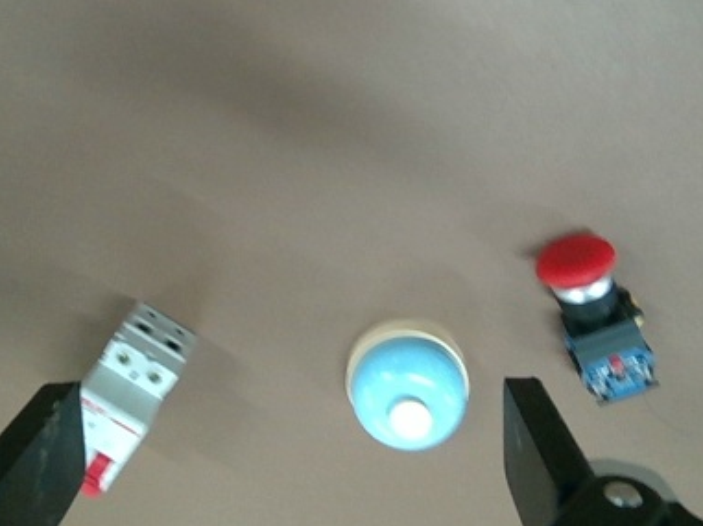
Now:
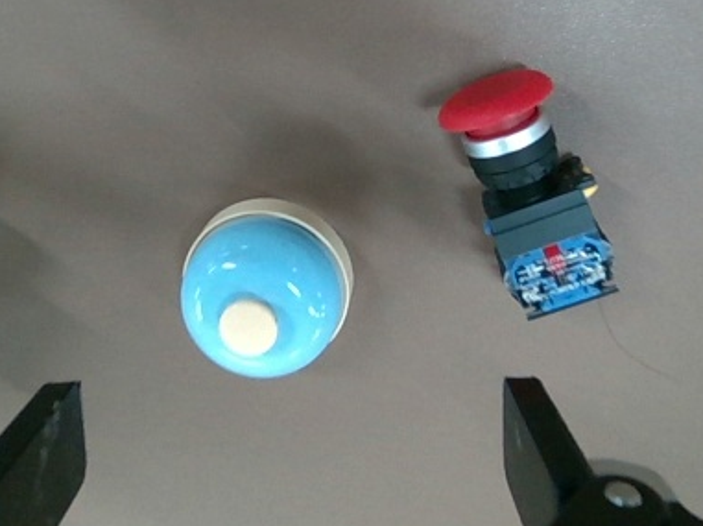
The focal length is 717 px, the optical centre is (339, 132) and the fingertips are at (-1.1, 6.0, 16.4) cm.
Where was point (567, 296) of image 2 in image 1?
[625, 390]
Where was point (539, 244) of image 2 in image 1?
[605, 354]
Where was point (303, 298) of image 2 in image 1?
[446, 396]
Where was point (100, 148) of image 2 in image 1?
[283, 287]
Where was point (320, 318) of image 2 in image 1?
[457, 409]
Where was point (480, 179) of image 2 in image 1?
[562, 308]
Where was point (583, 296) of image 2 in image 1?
[636, 389]
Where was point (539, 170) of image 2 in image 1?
[607, 310]
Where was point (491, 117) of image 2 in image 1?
[576, 276]
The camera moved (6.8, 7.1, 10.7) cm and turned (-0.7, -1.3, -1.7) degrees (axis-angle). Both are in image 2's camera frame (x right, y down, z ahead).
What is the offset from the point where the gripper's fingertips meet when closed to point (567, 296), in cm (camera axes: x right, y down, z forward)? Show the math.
Match in image 1: (625, 390)
Lens distortion: small
With the camera's turn undone = (625, 390) rotated by (0.7, 1.3, 1.7) degrees = (635, 391)
Parallax in y = 391 - 296 = 95 px
Pixels from centre = 391 - 132 = 259 px
Depth = (focal length · move down - pixels from centre · move ahead) / parallax = (717 · 7.1 - 259 · 10.7) / 95 = (5090.7 - 2771.3) / 95 = 2319.4 / 95 = 24.4 cm
Right of the camera = (x - centre x) · depth / focal length = (567 - 339) · 24.4 / 717 = 7.8 cm
Down from the camera = (y - centre y) · depth / focal length = (296 - 132) · 24.4 / 717 = 5.6 cm
From the fingertips = (right, down, depth) - fingertips = (7.8, 5.6, 24.4) - (-1.1, 6.0, 16.4) = (8.9, -0.4, 8.0) cm
Between the fingers? no
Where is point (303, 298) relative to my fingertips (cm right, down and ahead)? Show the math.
Match in image 1: (446, 396)
Lens distortion: small
With the camera's turn undone = (446, 396) rotated by (0.7, 1.3, 1.7) degrees = (454, 390)
Parallax in x = 454 - 303 = 151 px
Pixels from centre = 454 - 339 = 115 px
Depth = (focal length · move right - pixels from centre · move ahead) / parallax = (717 · 6.8 - 115 · 10.7) / 151 = (4875.6 - 1230.5) / 151 = 3645.1 / 151 = 24.1 cm
Right of the camera = (x - centre x) · depth / focal length = (303 - 339) · 24.1 / 717 = -1.2 cm
Down from the camera = (y - centre y) · depth / focal length = (298 - 132) · 24.1 / 717 = 5.6 cm
From the fingertips = (right, down, depth) - fingertips = (-1.2, 5.6, 24.1) - (-1.1, 6.0, 16.4) = (-0.1, -0.4, 7.7) cm
Between the fingers? no
